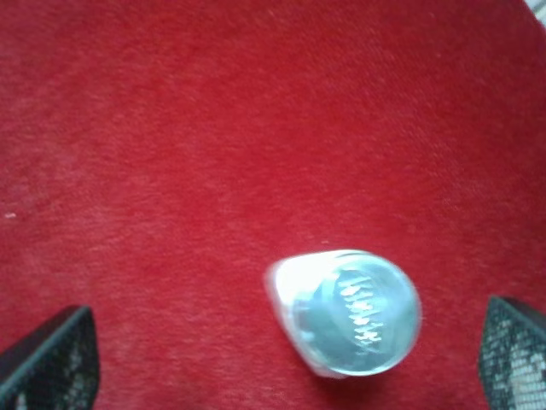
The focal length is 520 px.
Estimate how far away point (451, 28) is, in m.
0.24
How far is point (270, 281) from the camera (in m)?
0.21
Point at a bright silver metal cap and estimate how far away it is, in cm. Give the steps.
Position in the image: (347, 307)
Endpoints: (337, 251), (354, 375)
Apparent size = sqrt((354 - 337)^2 + (375 - 251)^2) = 125 px
True size: about 3.2 cm
Depth = focal length * true size / apparent size = 520 * 3.2 / 125 = 13.3 cm
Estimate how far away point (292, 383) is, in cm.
21.3
